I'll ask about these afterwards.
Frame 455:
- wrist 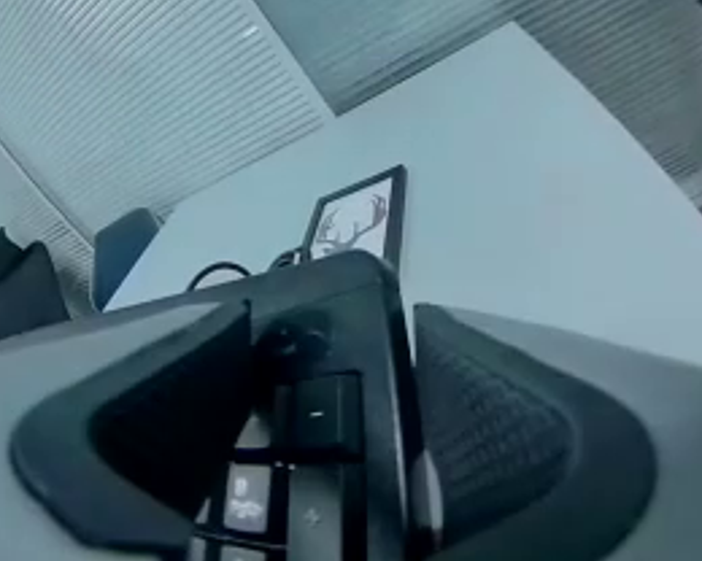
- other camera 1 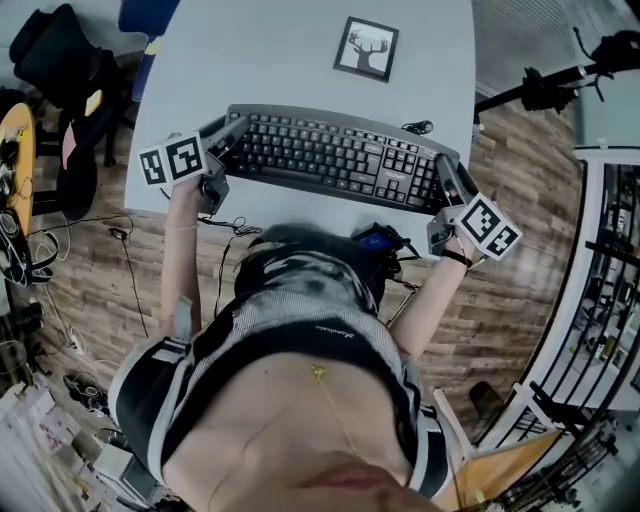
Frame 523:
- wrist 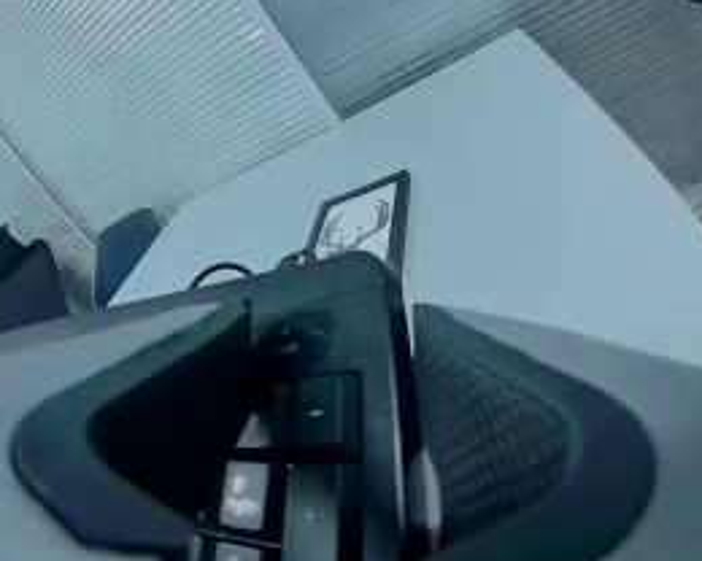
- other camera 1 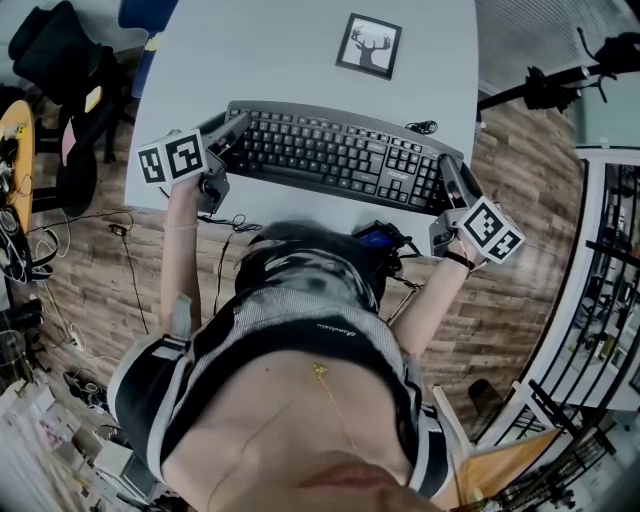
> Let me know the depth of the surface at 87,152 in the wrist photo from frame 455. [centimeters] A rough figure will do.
The surface at 87,152 in the wrist photo from frame 455 sits about 106 centimetres away.
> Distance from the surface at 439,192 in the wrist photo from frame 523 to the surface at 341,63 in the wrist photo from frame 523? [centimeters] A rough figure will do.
Approximately 47 centimetres.
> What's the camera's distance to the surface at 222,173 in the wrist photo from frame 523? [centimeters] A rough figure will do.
I'd say 105 centimetres.
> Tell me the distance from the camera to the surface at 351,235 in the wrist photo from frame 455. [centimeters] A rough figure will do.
52 centimetres from the camera.
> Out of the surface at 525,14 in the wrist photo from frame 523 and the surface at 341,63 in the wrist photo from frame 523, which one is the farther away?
Probably the surface at 341,63 in the wrist photo from frame 523.
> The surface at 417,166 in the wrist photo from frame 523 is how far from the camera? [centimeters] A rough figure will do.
About 57 centimetres.
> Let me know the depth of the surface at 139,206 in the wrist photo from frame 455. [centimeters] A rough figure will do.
I'd say 120 centimetres.
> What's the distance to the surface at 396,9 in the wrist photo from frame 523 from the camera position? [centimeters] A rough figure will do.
I'd estimate 68 centimetres.
